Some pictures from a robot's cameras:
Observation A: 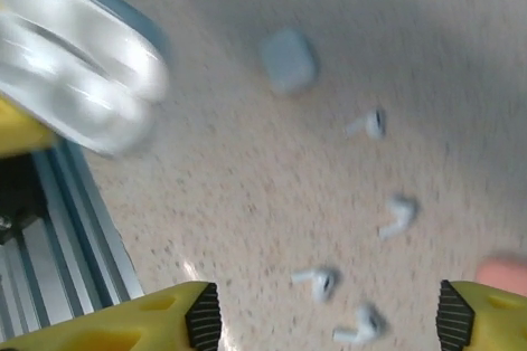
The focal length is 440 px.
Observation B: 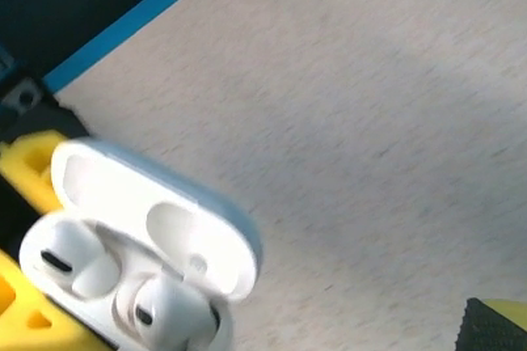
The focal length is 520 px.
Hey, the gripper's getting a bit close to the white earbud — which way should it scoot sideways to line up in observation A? Right.
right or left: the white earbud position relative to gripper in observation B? Left.
